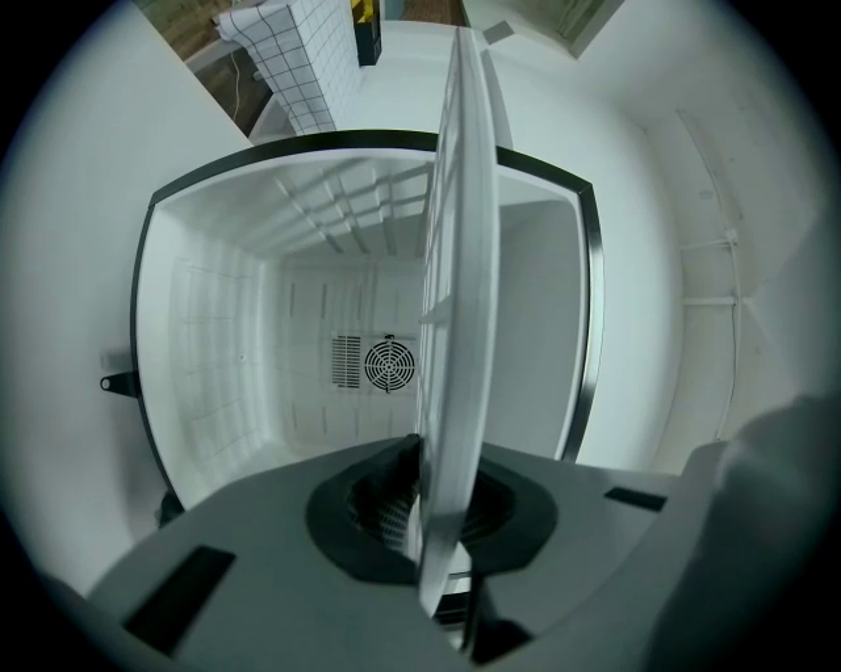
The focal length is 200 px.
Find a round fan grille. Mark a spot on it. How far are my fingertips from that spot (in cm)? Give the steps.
Where the fingertips would meet: pixel (435, 428), depth ≈ 11.0 cm
Round fan grille: pixel (389, 362), depth ≈ 32.3 cm
Ahead = object depth - fingertip depth = 32.3 - 11.0 = 21.3 cm
Right of the fingertips ≈ -6.0 cm
Down from the fingertips ≈ -1.2 cm
Total distance = √(ahead² + right² + down²) = √(21.3² + (-6.0)² + (-1.2)²) = 22.2 cm
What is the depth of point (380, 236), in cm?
23.9
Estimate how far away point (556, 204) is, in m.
0.13
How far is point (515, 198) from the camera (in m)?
0.14
